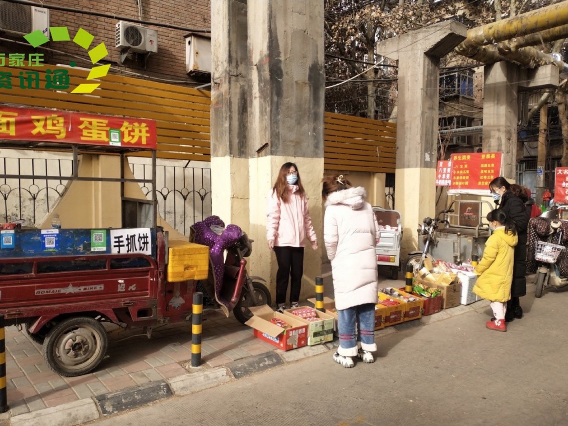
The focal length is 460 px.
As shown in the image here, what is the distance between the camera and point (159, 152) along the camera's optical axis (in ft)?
24.9

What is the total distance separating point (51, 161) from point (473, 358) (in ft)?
22.3

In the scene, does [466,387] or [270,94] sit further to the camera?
[270,94]

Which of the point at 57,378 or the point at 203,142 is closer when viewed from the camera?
the point at 57,378

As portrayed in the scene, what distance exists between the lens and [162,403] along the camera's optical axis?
3882 mm

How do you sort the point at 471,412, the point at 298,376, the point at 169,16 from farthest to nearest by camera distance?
the point at 169,16 → the point at 298,376 → the point at 471,412

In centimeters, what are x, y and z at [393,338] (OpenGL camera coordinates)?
(134, -154, -560)

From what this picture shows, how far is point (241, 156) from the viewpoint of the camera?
6.91m

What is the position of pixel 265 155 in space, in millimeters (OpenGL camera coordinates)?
(-275, 828, -6641)

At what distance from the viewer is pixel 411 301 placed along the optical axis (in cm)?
617

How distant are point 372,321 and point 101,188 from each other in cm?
489

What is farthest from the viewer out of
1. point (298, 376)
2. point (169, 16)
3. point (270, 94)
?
point (169, 16)

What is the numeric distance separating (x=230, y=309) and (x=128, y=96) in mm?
4203

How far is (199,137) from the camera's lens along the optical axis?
8119mm

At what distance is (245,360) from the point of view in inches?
183

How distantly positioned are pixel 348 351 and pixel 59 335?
275 centimetres

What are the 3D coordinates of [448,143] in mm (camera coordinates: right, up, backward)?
(6190, 2630, -17258)

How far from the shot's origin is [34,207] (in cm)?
747

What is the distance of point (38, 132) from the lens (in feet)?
12.9

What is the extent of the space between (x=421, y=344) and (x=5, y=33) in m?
10.0

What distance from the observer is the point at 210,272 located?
17.2ft

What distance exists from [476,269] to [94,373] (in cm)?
465

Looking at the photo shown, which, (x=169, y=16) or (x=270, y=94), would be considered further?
(x=169, y=16)
